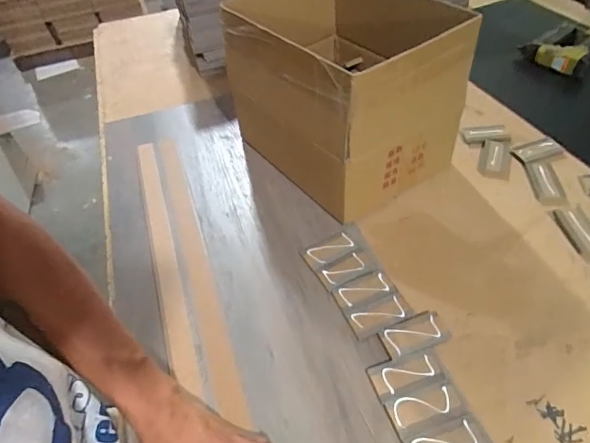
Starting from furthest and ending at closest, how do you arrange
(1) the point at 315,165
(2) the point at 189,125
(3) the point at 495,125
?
(2) the point at 189,125, (3) the point at 495,125, (1) the point at 315,165

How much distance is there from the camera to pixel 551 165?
71.4 centimetres

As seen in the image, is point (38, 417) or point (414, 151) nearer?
point (38, 417)

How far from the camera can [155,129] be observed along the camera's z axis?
0.873 meters

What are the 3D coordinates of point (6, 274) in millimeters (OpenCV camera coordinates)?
(-245, 45, 361)

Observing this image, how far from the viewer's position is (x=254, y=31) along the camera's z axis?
1.977ft

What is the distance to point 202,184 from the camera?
755 millimetres

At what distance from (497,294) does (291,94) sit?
0.390 metres

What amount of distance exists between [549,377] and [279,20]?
73.0cm

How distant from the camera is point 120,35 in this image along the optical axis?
1.246 meters

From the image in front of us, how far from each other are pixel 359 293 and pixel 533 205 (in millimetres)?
332

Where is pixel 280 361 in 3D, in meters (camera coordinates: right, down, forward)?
(-0.018, 0.171, 0.521)

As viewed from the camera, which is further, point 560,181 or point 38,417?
point 560,181

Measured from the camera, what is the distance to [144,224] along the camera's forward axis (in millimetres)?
685

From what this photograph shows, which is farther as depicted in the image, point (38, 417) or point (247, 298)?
point (247, 298)

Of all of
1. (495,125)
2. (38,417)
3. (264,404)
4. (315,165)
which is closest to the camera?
(38,417)

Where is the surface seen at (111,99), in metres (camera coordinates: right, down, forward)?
(-0.414, -0.275, 0.959)

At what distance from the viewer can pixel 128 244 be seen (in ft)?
2.214

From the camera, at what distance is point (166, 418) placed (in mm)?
395

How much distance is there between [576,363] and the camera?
492mm

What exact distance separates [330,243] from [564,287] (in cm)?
31.6

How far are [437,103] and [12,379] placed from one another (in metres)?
0.584

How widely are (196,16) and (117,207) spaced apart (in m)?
0.454
